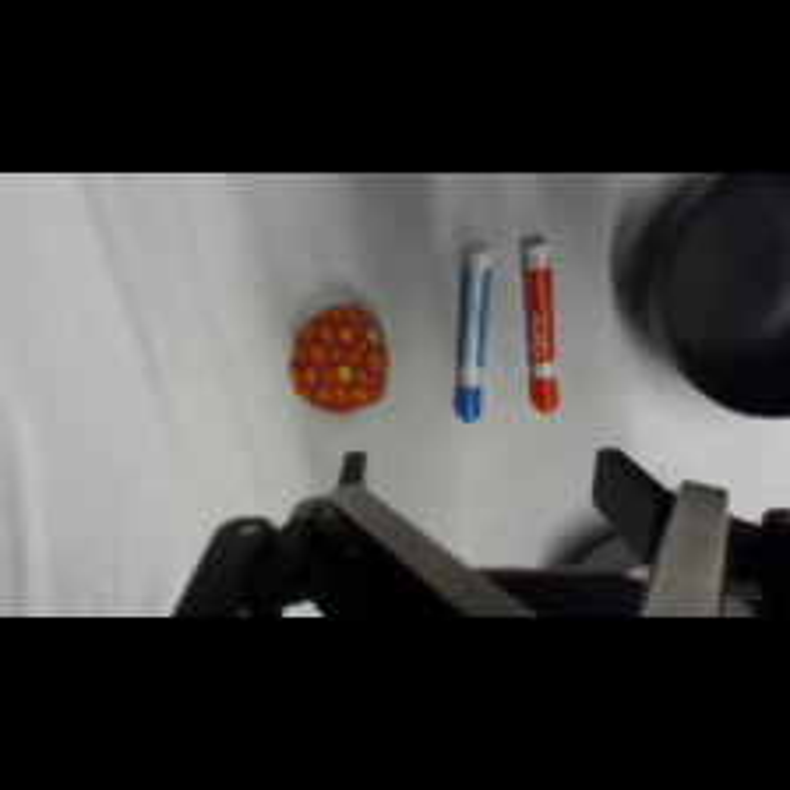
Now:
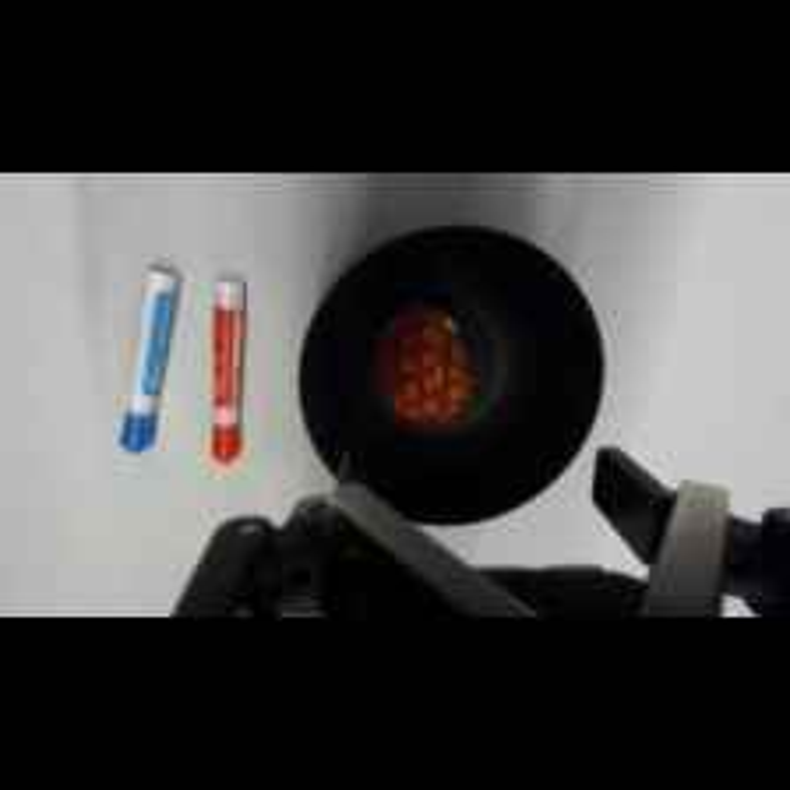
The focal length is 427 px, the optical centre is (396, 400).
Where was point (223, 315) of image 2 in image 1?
[540, 276]
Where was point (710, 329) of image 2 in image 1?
out of view
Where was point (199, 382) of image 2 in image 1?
[512, 346]
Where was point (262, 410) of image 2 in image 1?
[570, 359]
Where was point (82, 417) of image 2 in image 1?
[416, 403]
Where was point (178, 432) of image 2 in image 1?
[497, 396]
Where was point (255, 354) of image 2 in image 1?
[560, 307]
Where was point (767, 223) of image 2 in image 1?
out of view
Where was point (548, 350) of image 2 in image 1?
out of view
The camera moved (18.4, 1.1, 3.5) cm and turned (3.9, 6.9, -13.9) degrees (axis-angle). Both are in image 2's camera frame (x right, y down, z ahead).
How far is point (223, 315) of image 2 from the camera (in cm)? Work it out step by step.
In image 1: (540, 276)
Lens distortion: small
Corrected for the turn = (540, 276) rotated by (-3.9, -6.9, 13.9) degrees = (504, 341)
Shift in x = 504 - 223 = 281 px
Pixels from centre = 504 - 396 = 108 px
Depth = (focal length × move right - pixels from centre × move ahead) / shift = (427 × 18.4 - 108 × 3.5) / 281 = (7856.8 - 378) / 281 = 7478.8 / 281 = 26.6 cm
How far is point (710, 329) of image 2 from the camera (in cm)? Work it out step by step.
In image 1: out of view, so can't triangulate
Depth ≈ 30.8 cm
